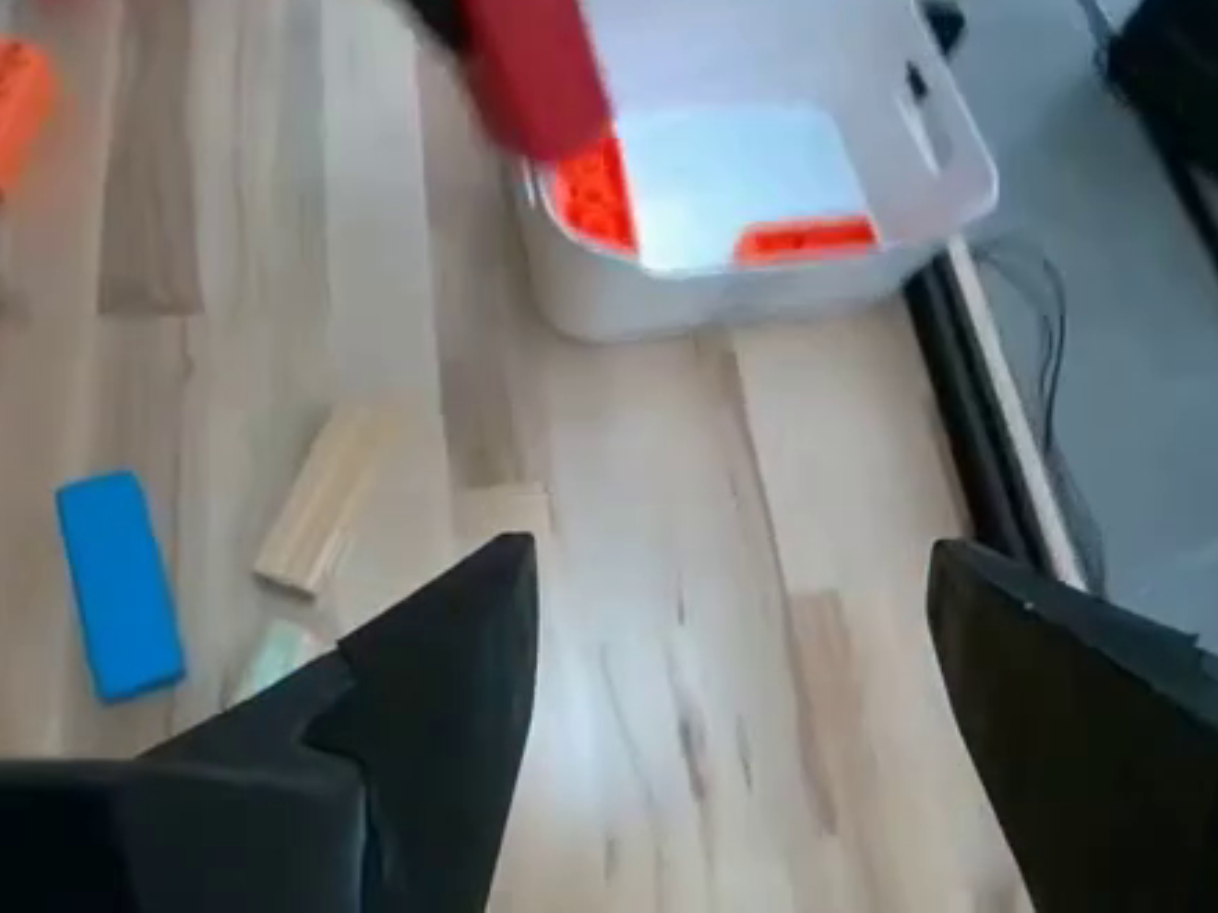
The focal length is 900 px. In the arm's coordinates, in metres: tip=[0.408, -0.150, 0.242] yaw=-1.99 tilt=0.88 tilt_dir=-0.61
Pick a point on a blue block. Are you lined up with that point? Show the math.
Blue block: pixel (112, 563)
Going straight down, the gripper lands at: (535, 790)
Offset right in the picture ≈ -0.152 m
Offset up in the picture ≈ 0.067 m
Picture right, in the arm's axes = (cos(yaw), sin(yaw)) = (cos(-1.99), sin(-1.99)) = (-0.407, -0.913)
Picture up, in the arm's axes = (-sin(yaw), cos(yaw)) = (0.913, -0.407)
Move = offset right × picture right + offset up × picture up = -0.152 × (-0.407, -0.913) + 0.067 × (0.913, -0.407) = (0.123, 0.112) m
Target = tip + move = (0.408, -0.150) + (0.123, 0.112) = (0.531, -0.038) m
Length of the move = √(0.123² + 0.112²) = 0.166 m
Lined up (within 0.02 m)? 0.166 ≥ 0.02, so no
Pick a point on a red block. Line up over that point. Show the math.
Red block: pixel (543, 56)
Going straight down, the gripper lands at: (535, 790)
Offset right in the picture ≈ -0.028 m
Offset up in the picture ≈ 0.162 m
Picture right, in the arm's axes = (cos(yaw), sin(yaw)) = (cos(-1.99), sin(-1.99)) = (-0.407, -0.913)
Picture up, in the arm's axes = (-sin(yaw), cos(yaw)) = (0.913, -0.407)
Move = offset right × picture right + offset up × picture up = -0.028 × (-0.407, -0.913) + 0.162 × (0.913, -0.407) = (0.159, -0.040) m
Target = tip + move = (0.408, -0.150) + (0.159, -0.040) = (0.567, -0.190) m
Length of the move = √(0.159² + (-0.040)²) = 0.164 m
Lined up before the move (within 0.02 m)? 0.164 ≥ 0.02, so no
